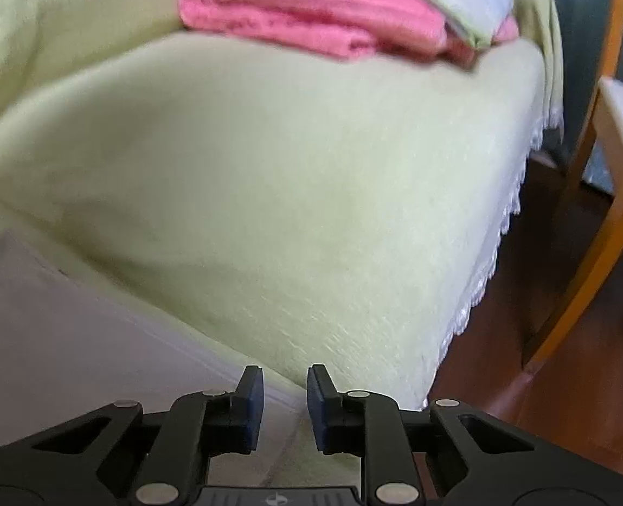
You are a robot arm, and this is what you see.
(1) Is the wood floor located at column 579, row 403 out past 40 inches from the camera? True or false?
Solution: false
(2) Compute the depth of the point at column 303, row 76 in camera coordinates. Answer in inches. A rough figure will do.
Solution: 16 inches.
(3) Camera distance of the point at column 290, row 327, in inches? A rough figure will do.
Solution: Approximately 9 inches.
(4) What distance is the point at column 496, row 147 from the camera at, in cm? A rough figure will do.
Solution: Estimated at 33 centimeters.
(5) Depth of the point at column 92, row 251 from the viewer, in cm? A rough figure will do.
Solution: 26 centimeters from the camera.
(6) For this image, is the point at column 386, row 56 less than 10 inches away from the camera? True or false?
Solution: false
